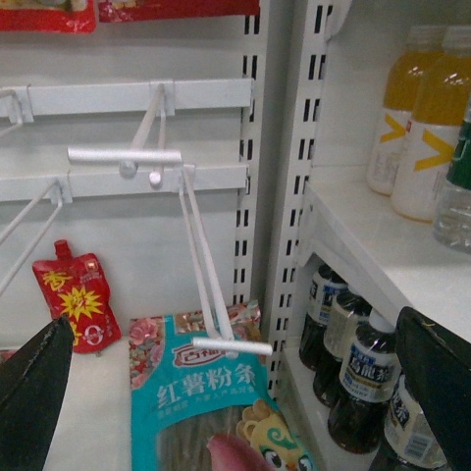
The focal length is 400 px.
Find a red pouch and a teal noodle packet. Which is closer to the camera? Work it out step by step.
Red pouch: at (73, 284), depth ≈ 55.3 cm
Teal noodle packet: at (205, 414), depth ≈ 44.5 cm
Depths: 44.5 < 55.3
Answer: teal noodle packet
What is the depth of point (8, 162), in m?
0.457
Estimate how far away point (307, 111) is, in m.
0.485
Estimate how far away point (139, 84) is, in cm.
41.5
